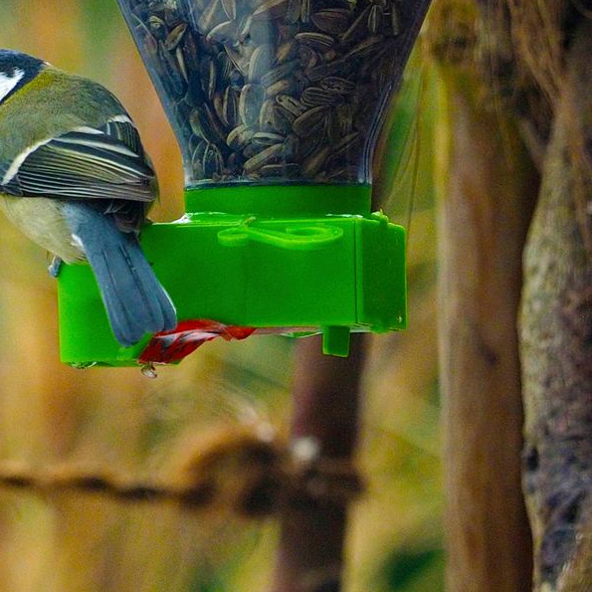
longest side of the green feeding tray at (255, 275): 119mm.
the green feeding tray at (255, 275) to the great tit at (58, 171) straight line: 101mm.
